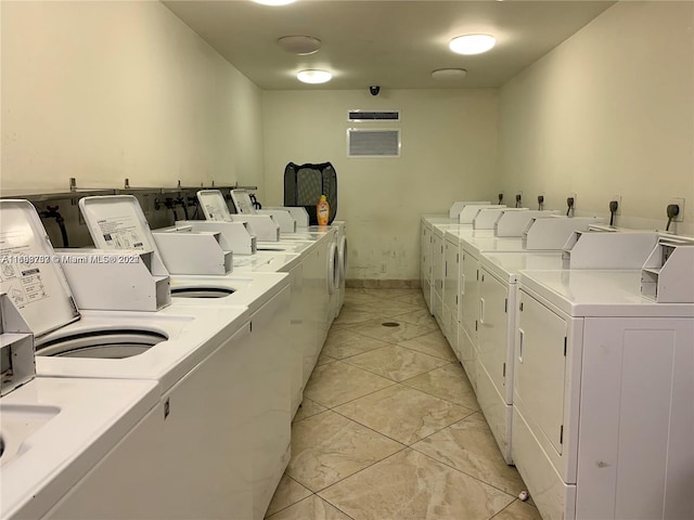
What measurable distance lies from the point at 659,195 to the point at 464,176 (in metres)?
3.50

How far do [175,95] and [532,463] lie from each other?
296cm

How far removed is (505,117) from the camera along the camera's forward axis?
5605mm

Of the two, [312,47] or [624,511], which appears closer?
[624,511]

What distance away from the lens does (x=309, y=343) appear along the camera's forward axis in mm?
3033

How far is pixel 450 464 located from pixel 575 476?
32.6 inches

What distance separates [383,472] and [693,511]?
44.7 inches

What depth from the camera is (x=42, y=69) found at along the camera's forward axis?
2.05 metres

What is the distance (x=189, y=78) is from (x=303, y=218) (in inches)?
57.2

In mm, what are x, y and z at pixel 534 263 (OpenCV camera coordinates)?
(859, 17, 2336)

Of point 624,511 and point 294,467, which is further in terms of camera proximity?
point 294,467

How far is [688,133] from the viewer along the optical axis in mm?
2395

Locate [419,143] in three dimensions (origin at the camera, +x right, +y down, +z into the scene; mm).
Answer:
(856, -1384, 6043)

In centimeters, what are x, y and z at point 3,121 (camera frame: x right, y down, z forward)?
(-125, -51, 186)

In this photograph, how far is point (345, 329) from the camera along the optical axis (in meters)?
4.48

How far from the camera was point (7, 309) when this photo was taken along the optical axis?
101 cm

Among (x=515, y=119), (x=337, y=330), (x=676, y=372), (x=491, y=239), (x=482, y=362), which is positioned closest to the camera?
(x=676, y=372)

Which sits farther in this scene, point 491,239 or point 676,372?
point 491,239

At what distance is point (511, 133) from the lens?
5.39 m

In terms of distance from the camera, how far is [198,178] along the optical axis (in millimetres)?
3791

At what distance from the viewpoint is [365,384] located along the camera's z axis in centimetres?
325

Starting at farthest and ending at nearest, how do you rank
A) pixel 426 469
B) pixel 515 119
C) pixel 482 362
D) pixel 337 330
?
pixel 515 119
pixel 337 330
pixel 482 362
pixel 426 469

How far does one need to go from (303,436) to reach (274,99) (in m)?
4.53
